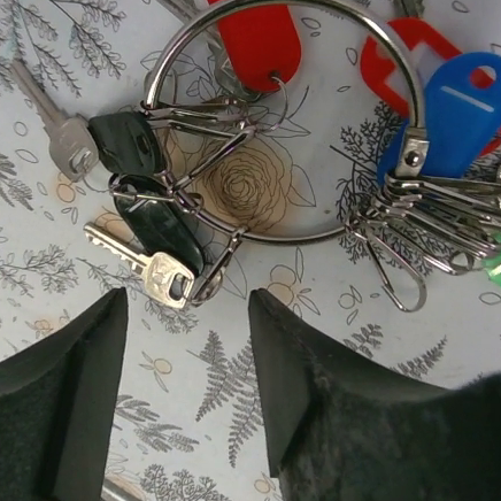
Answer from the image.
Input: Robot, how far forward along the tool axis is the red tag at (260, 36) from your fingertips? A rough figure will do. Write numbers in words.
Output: two inches
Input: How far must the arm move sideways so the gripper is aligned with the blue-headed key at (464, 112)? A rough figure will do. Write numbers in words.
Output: three inches to the right
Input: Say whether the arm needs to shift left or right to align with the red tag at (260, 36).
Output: right
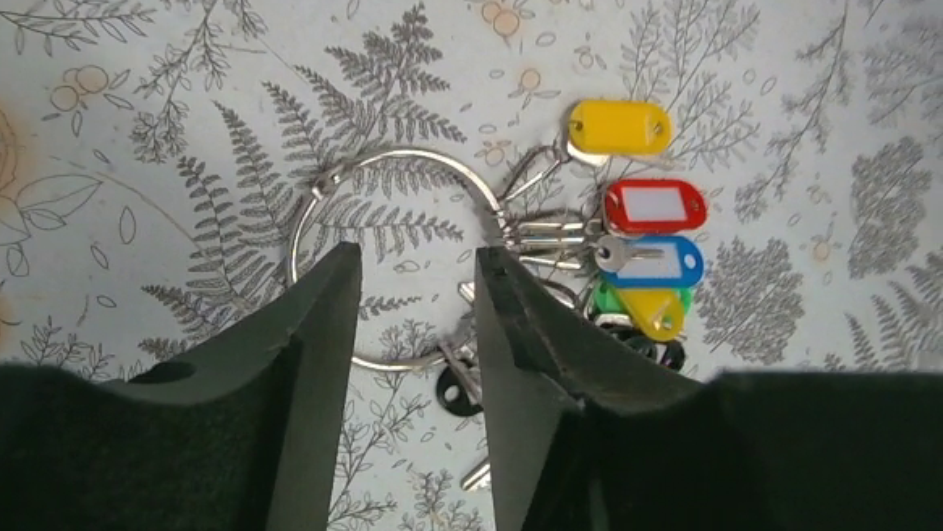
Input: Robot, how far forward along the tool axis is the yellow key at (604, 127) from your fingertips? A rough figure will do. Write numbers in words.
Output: four inches
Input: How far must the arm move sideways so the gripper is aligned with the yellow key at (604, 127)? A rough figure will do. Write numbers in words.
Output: three inches to the right
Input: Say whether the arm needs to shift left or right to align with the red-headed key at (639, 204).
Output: right
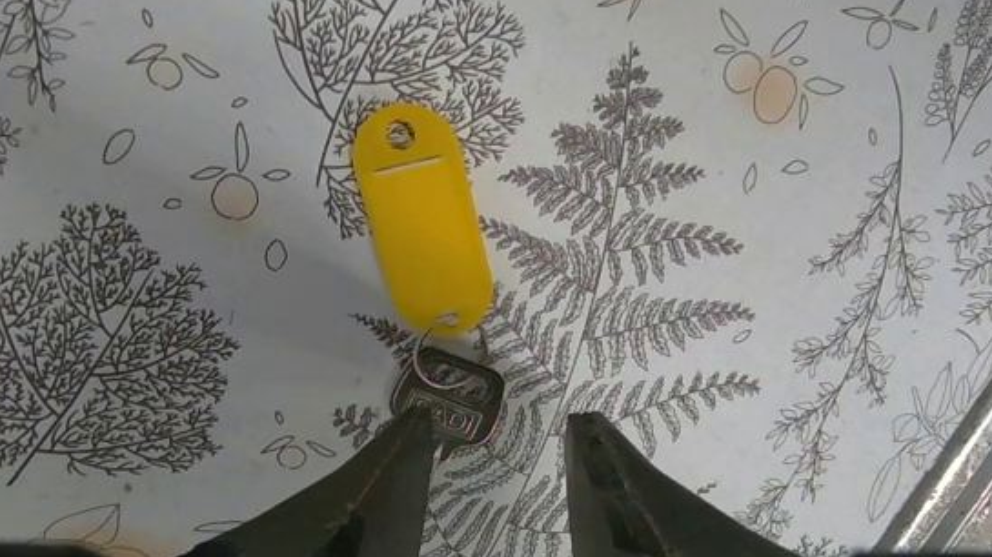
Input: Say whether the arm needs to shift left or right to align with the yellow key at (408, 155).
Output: left
